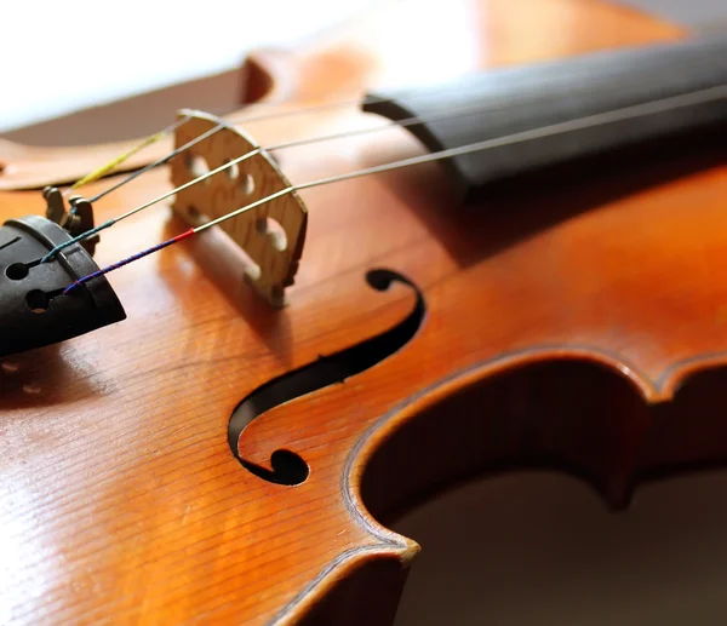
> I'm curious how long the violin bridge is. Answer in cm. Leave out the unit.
3.9
